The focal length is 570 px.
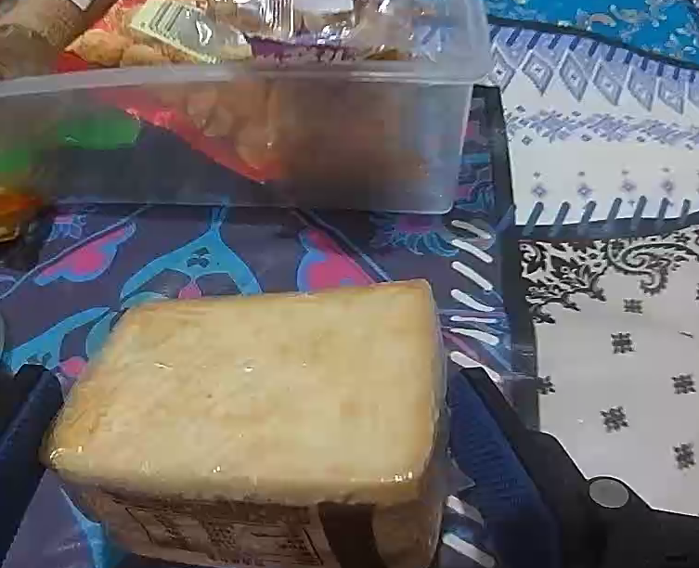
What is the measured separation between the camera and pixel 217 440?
93 mm

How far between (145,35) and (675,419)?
20.3 cm

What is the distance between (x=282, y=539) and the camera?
97 millimetres

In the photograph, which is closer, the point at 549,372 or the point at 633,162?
the point at 549,372

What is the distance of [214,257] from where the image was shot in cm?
18.9

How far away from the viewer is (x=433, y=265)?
18.4cm

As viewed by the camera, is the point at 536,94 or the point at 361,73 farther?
the point at 536,94

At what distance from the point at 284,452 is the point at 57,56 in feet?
0.519

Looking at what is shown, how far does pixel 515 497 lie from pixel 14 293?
0.182m

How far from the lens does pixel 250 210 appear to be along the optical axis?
20.1cm

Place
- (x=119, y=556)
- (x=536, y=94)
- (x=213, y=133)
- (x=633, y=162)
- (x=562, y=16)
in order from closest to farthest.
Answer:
(x=119, y=556) < (x=213, y=133) < (x=633, y=162) < (x=536, y=94) < (x=562, y=16)

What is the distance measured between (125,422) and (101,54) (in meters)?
0.136

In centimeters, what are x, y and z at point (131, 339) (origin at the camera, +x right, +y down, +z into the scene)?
(-4.3, 1.2, 10.9)

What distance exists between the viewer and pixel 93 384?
0.332 feet

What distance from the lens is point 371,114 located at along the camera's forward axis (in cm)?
15.5

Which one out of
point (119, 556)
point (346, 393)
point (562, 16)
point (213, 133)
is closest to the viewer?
point (346, 393)

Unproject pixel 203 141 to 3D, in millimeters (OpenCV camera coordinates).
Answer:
(-45, -44, 170)

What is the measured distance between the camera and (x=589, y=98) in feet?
0.726

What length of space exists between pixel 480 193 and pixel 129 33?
13.6cm

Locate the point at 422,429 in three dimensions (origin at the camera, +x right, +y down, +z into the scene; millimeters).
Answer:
(13, 24, 93)

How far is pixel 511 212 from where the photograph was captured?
0.198m

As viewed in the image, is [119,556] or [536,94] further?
[536,94]

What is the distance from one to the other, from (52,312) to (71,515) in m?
0.076
